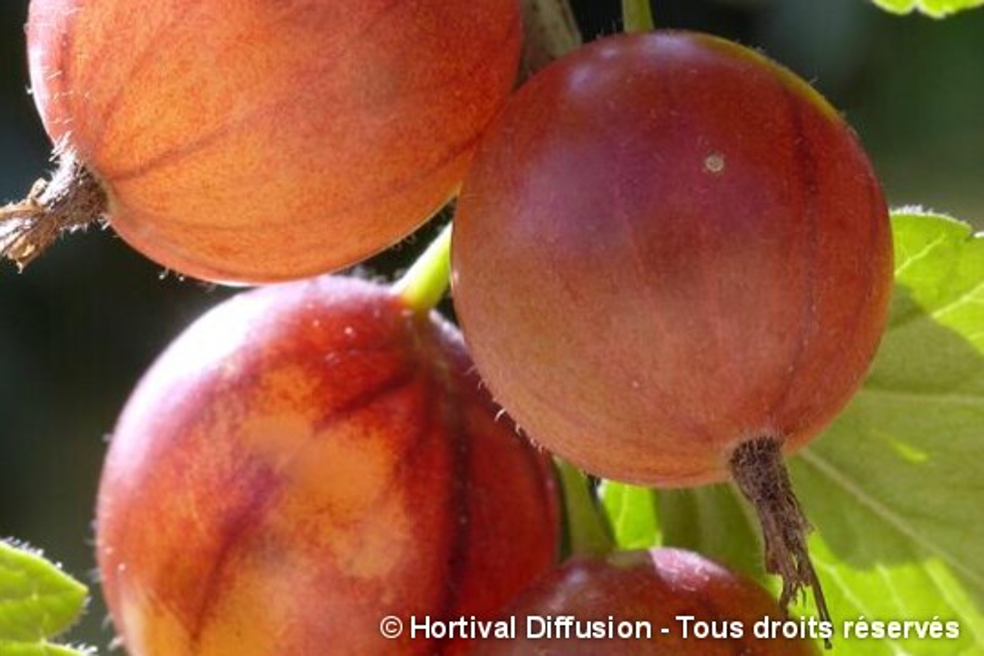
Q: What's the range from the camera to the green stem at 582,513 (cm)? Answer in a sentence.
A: Along the camera's viewing axis, the green stem at 582,513 is 15.2 centimeters out.
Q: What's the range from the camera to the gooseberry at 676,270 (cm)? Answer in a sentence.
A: Along the camera's viewing axis, the gooseberry at 676,270 is 13.1 centimeters out.
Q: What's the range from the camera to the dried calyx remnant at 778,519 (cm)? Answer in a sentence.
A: Along the camera's viewing axis, the dried calyx remnant at 778,519 is 13.5 centimeters out.
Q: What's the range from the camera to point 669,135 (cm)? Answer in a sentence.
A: Along the camera's viewing axis, point 669,135 is 13.4 centimeters out.
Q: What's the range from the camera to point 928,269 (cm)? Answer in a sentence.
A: Along the camera's viewing axis, point 928,269 is 15.5 centimeters out.
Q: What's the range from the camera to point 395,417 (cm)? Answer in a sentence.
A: Along the camera's viewing axis, point 395,417 is 15.0 centimeters out.
